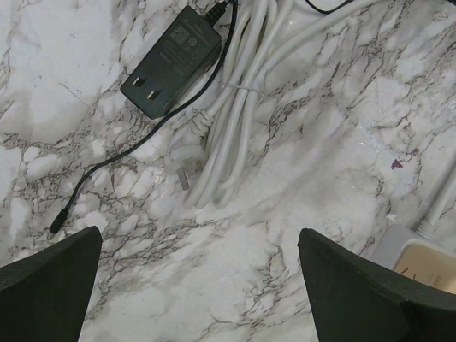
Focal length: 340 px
Operator: Exercise: find the lateral displacement from the fingertips to the plug at pixel (187, 48).
Robot: 1 centimeter to the left
Operator: Along the gripper's pointing direction, how far is the fingertip plane from the plug at pixel (187, 48)?
Robot: 14 centimeters
